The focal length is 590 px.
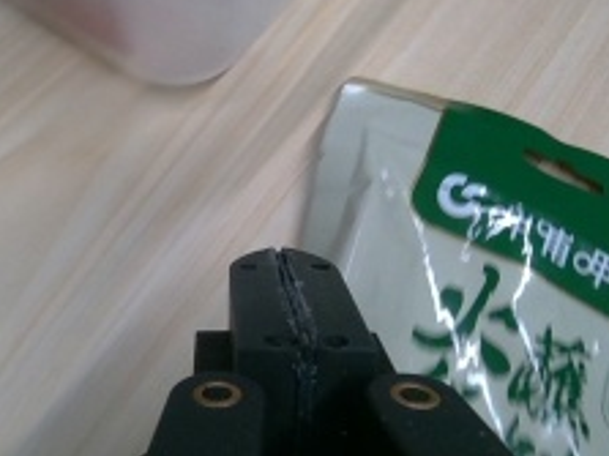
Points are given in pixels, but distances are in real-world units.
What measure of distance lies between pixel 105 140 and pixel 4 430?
0.084 metres

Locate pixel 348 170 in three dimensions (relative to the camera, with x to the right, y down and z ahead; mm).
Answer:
(12, -16, 173)

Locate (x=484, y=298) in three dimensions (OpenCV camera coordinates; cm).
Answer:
(4.4, 1.8, 15.2)

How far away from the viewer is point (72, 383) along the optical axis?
0.454 ft

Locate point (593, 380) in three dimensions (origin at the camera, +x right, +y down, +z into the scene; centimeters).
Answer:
(6.9, 3.7, 15.1)

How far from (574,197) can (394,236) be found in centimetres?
5.2

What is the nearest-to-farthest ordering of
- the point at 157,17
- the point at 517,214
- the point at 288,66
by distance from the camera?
1. the point at 157,17
2. the point at 517,214
3. the point at 288,66

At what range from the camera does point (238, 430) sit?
0.201ft

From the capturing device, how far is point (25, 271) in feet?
0.487

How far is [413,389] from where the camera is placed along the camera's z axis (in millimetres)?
72

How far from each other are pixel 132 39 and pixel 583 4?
0.502ft

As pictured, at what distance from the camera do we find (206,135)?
0.571ft

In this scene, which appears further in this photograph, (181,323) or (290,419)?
(181,323)

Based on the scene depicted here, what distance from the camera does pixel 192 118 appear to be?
0.176m

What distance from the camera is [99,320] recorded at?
146 millimetres

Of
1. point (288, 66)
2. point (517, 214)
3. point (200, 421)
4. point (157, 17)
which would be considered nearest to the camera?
point (200, 421)

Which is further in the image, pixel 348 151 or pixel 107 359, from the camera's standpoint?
pixel 348 151

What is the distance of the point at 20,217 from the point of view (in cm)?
15.5

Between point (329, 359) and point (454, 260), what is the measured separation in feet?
0.286

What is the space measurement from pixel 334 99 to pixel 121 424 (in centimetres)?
11.2

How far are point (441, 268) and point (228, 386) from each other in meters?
0.096

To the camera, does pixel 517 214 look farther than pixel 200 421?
Yes

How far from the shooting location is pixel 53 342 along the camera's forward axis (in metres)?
0.142
